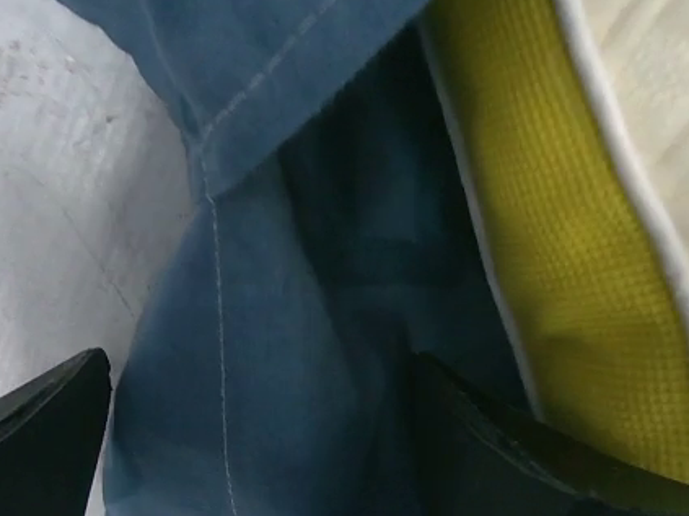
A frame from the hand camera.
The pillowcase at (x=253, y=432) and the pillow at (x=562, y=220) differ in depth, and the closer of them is the pillow.
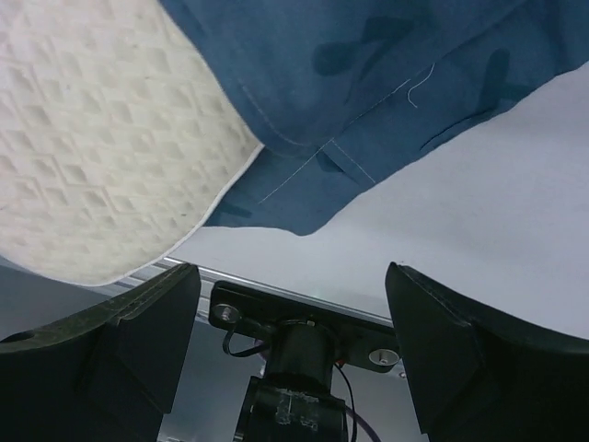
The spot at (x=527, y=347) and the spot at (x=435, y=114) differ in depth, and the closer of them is the spot at (x=527, y=347).
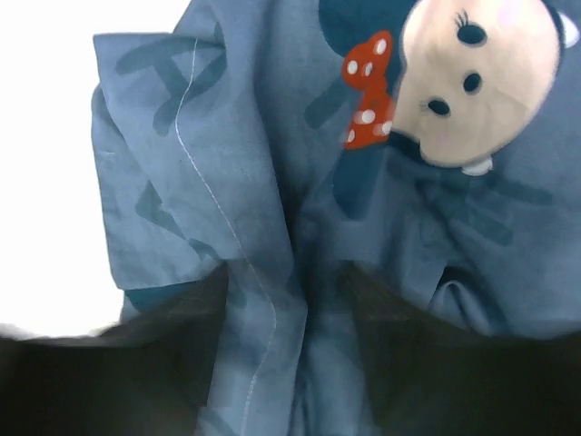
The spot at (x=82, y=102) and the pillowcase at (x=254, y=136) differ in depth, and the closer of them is the pillowcase at (x=254, y=136).
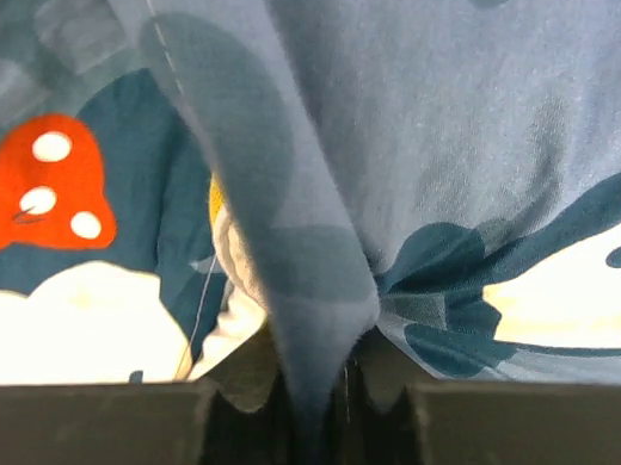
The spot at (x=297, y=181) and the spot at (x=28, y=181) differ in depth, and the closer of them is the spot at (x=297, y=181).
